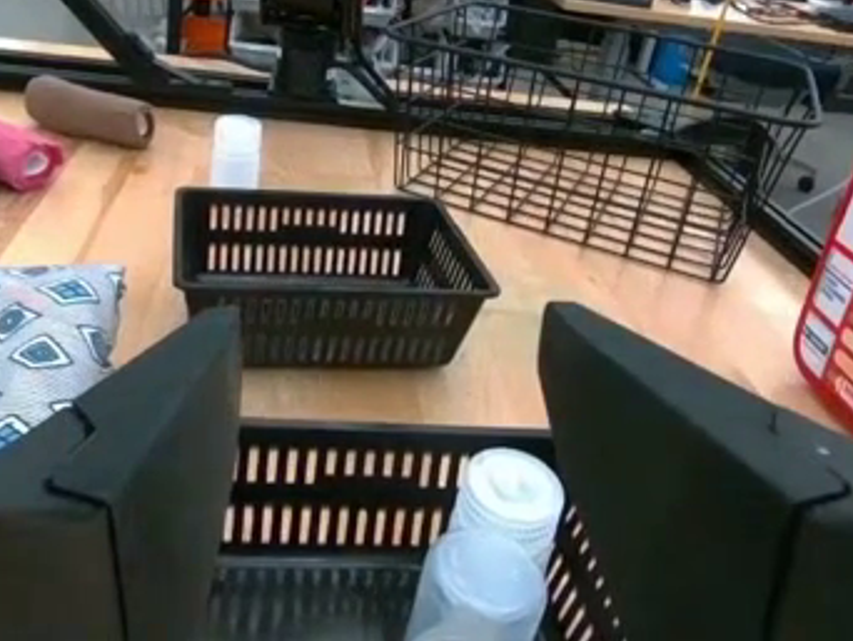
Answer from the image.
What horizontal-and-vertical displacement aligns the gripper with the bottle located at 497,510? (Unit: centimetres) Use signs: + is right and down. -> (4.4, 11.5)
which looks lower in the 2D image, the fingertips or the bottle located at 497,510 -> the bottle located at 497,510
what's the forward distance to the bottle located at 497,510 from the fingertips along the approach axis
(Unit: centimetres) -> 10.0
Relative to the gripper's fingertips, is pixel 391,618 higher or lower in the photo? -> lower
